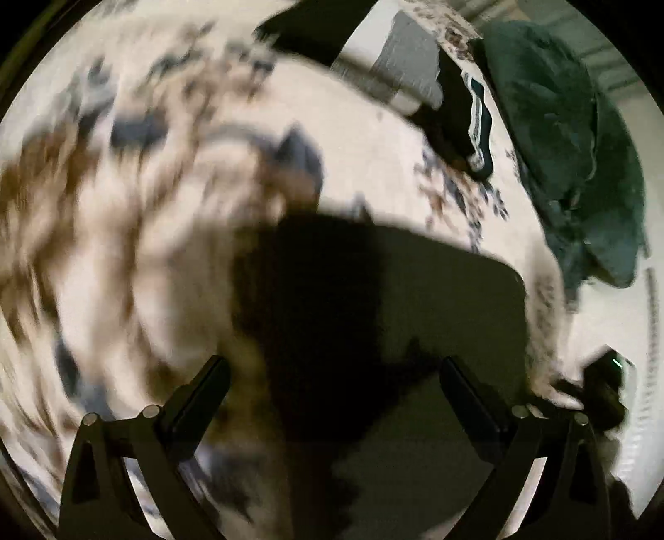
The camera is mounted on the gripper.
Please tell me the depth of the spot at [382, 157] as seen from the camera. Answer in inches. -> ~8.0 in
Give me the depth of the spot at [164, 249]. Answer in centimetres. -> ~12.0 cm
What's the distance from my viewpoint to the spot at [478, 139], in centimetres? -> ~23.6 cm
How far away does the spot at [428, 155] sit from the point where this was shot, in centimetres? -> ~23.5 cm
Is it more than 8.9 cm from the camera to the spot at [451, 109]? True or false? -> True
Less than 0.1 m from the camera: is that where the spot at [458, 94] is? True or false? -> False
